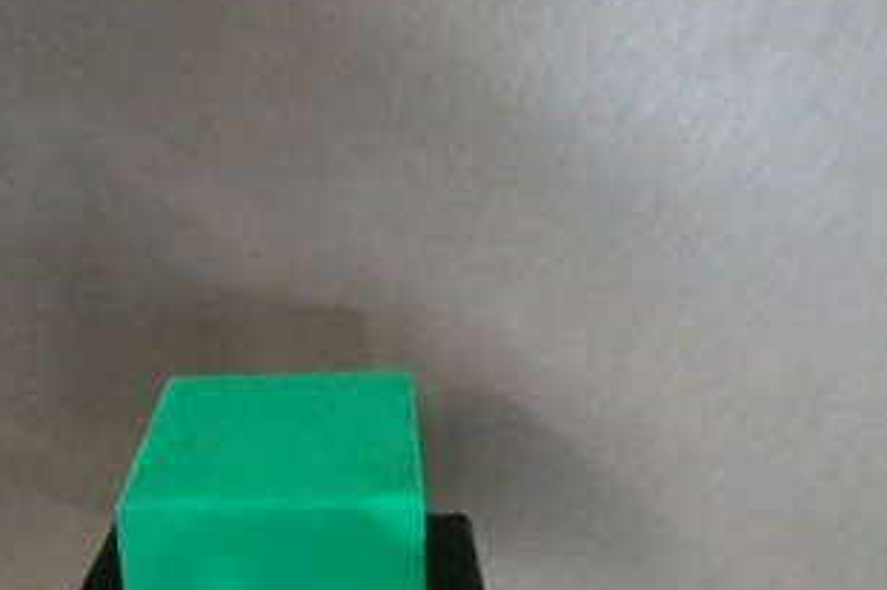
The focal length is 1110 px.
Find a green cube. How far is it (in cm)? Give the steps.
Pixel: (273, 579)
Edge pixels: (122, 572), (425, 561)
Span in pixels = sqrt((425 - 122)**2 + (572 - 561)**2) = 303 px
Physical span ~ 3.4 cm
Distance = focal length * physical span / span in pixels = 1110 * 3.4 / 303 = 12.5 cm
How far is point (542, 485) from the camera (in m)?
0.18
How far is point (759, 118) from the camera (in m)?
0.17
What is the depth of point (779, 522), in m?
0.18
